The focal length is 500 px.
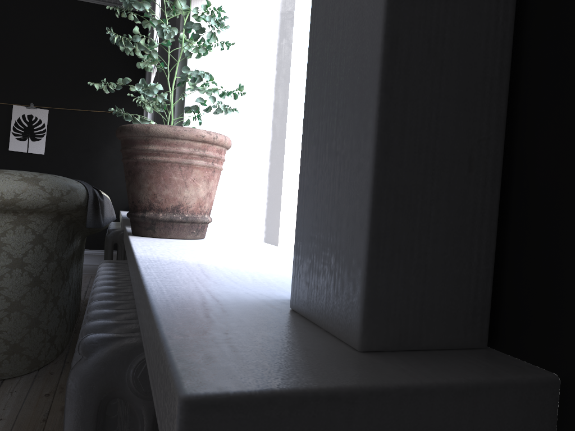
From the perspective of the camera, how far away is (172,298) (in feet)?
1.96

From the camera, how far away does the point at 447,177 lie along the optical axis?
44cm

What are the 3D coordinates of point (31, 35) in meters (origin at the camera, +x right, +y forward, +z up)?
(-3.20, 6.22, 2.38)

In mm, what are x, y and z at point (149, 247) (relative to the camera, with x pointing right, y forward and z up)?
(-339, 1220, -55)

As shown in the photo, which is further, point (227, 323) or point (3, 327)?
point (3, 327)

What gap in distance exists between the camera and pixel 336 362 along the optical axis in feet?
1.27

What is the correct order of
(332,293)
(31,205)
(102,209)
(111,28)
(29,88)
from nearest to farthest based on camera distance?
(332,293) → (111,28) → (31,205) → (102,209) → (29,88)

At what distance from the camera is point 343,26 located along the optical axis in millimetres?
484

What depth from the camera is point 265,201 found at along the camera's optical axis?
2.14 metres

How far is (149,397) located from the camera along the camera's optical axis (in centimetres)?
77

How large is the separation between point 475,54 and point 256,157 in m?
1.71

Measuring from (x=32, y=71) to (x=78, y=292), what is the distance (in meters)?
3.62

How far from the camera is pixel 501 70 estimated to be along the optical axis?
17.7 inches

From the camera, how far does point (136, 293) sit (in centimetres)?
83

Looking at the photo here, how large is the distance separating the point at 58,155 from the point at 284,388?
268 inches

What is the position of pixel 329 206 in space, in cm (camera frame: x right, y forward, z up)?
(4, 49, 2)

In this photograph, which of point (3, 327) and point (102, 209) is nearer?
point (3, 327)

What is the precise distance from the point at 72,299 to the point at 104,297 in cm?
268

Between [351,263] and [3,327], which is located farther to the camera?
[3,327]

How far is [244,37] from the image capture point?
6.81 ft

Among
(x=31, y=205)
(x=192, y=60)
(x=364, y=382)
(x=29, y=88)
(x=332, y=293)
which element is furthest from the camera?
(x=29, y=88)

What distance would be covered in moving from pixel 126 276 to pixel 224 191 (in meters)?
0.80

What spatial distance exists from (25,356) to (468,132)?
296cm
